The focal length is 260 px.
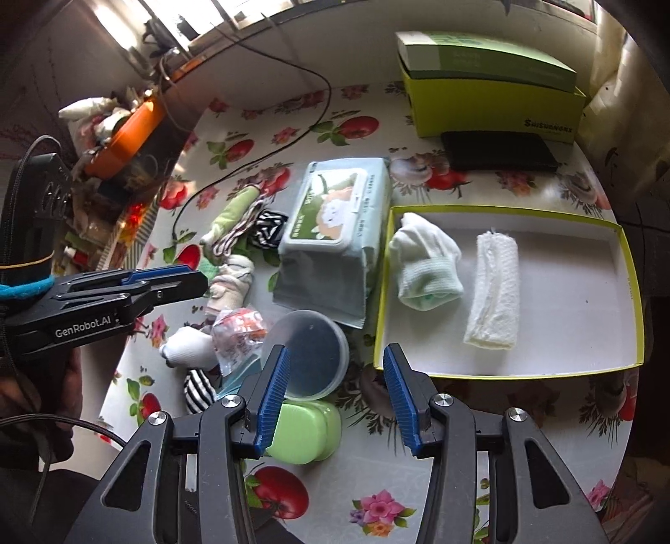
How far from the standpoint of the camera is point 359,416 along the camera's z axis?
21.2cm

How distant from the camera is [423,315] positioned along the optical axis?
0.224m

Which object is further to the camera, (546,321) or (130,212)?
(130,212)

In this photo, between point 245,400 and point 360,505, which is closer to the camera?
point 245,400

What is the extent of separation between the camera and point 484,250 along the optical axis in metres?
0.198

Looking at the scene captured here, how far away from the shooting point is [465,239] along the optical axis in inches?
9.18

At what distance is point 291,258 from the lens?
226 millimetres

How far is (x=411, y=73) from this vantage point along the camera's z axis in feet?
0.721

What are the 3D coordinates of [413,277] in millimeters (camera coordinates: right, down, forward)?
(63, -6, 199)

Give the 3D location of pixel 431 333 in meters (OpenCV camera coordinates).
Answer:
(0.086, 0.043, 0.216)

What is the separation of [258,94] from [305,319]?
53.9 cm

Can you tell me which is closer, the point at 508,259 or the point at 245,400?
the point at 245,400

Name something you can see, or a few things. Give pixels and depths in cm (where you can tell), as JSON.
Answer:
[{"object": "folded white sock", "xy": [425, 261], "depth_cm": 19.8}, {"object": "yellow-rimmed tray", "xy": [624, 267]}, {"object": "green case", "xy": [303, 431], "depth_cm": 16.4}, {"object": "clear round lid", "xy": [312, 353]}, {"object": "rolled white cloth", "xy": [496, 289], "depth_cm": 18.5}]

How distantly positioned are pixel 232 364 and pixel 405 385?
0.188 m

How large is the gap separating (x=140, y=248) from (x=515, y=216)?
66.5 cm

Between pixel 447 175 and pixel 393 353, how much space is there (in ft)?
0.847

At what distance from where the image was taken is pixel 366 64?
0.353 meters

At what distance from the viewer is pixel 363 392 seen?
0.220 m
